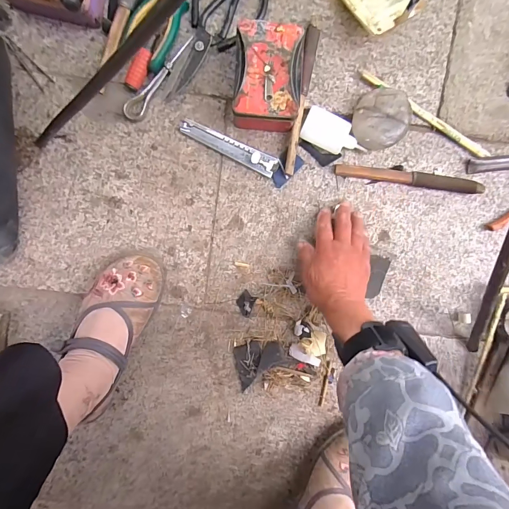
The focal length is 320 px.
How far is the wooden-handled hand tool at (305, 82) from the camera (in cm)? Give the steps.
Edge pixels: (314, 25), (288, 177)
Actual size parallel to the image plane ≈ 21.4 cm
Size in the image = √((314 - 288)² + (177 - 25)²) = 154 px
Distance = focal length × actual size / size in the image = 320 × 21.4 / 154 = 44.5 cm
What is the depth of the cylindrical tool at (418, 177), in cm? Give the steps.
Edge pixels: (333, 168), (485, 189)
Actual size parallel to the image plane ≈ 22.2 cm
Size in the image = √((485 - 333)² + (189 - 168)²) = 153 px
Distance = focal length × actual size / size in the image = 320 × 22.2 / 153 = 46.4 cm
